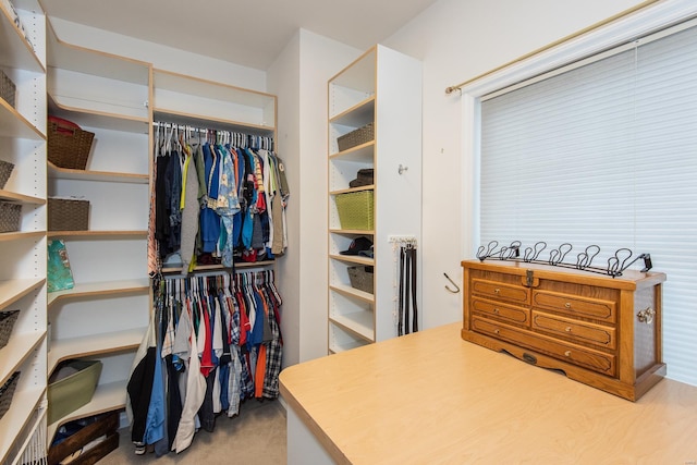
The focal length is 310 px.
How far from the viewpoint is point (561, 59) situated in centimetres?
129

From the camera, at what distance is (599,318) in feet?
3.07

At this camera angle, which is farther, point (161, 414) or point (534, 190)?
point (161, 414)

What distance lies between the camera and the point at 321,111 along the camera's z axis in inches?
89.4

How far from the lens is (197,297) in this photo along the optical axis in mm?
2240

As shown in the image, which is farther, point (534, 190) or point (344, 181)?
point (344, 181)

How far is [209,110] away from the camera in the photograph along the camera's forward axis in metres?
2.56

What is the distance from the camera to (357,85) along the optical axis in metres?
2.27

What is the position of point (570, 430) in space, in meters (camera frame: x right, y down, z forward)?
(0.53, 0.48, 0.76)

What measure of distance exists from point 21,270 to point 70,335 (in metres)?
0.98

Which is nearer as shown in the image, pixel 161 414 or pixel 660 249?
pixel 660 249

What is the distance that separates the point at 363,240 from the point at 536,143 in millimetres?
1188

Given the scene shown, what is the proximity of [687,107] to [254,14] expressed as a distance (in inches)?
87.1

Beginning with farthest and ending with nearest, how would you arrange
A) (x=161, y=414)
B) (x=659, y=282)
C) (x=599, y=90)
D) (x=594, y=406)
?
1. (x=161, y=414)
2. (x=599, y=90)
3. (x=659, y=282)
4. (x=594, y=406)

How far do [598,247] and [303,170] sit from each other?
169cm

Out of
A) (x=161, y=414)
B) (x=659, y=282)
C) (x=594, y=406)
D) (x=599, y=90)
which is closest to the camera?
(x=594, y=406)

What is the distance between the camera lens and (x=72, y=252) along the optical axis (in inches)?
84.1

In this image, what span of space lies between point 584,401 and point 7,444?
1.87m

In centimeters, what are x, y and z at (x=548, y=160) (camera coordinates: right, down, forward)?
(90, -32, 141)

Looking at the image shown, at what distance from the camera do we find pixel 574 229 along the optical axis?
4.33 ft

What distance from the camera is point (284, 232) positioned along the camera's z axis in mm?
2391

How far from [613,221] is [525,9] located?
101cm

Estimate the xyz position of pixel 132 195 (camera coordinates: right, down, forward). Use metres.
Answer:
(-1.58, -0.27, 2.30)
